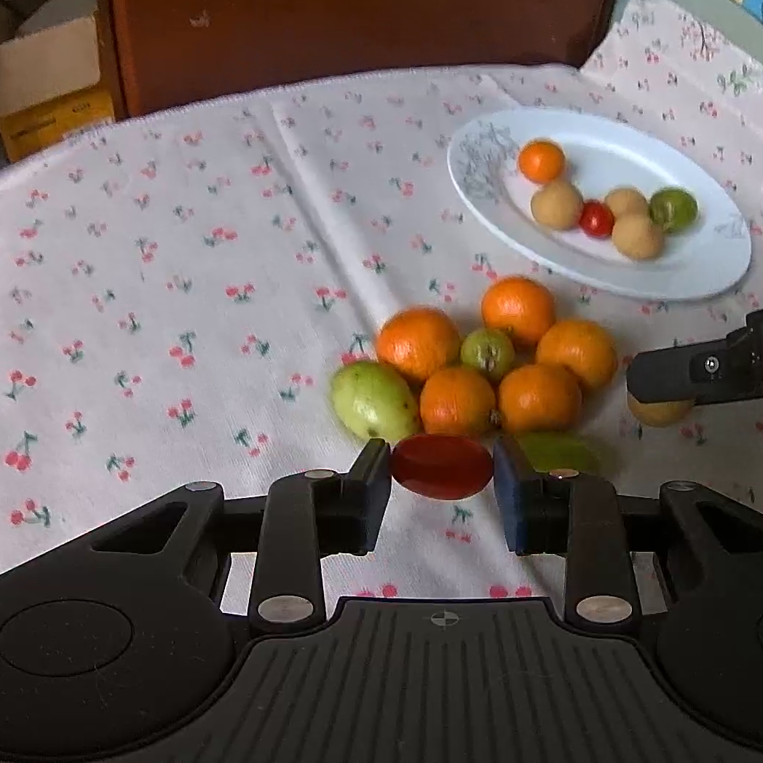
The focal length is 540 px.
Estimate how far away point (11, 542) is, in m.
0.142
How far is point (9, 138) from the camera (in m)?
0.387
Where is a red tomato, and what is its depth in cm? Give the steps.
Pixel: (441, 466)
Endpoints: (439, 500), (444, 436)
Span in the image = √((444 - 439)² + (500 - 436)²) = 64 px
Real span ≈ 1.9 cm
Distance = focal length × real span / span in the image = 540 × 1.9 / 64 = 16.0 cm
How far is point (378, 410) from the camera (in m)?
0.191
